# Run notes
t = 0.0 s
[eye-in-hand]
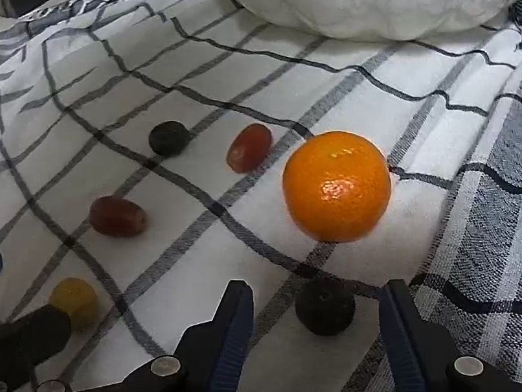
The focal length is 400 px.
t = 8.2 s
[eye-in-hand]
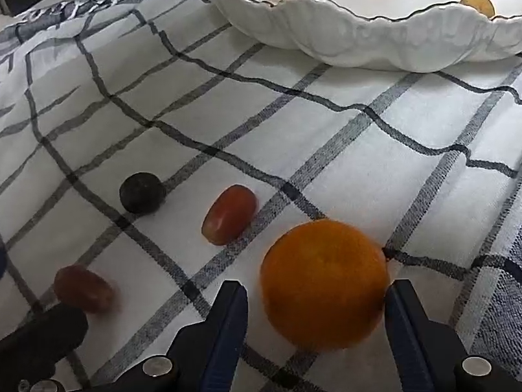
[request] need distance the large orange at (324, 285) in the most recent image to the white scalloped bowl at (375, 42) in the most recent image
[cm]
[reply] Approximately 11.8 centimetres.
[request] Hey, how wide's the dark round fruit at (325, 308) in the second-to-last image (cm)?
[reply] It's about 2.2 centimetres across.
